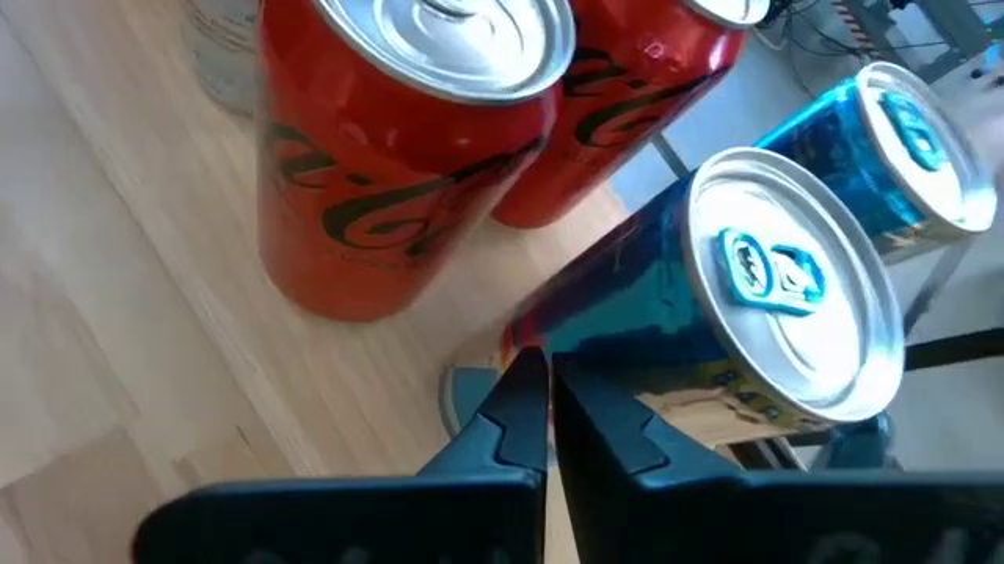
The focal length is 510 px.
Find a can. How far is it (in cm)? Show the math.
Pixel: (876, 140)
Endpoints: (821, 95), (972, 234)
Size in pixels = sqrt((972 - 821)^2 + (234 - 95)^2) = 205 px
Actual size ≈ 5.1 cm
Depth = focal length * actual size / size in pixels = 510 * 5.1 / 205 = 12.7 cm
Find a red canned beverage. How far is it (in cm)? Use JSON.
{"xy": [410, 101], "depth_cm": 8.8}
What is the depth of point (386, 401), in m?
0.19
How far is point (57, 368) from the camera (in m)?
0.18
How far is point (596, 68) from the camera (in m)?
0.15
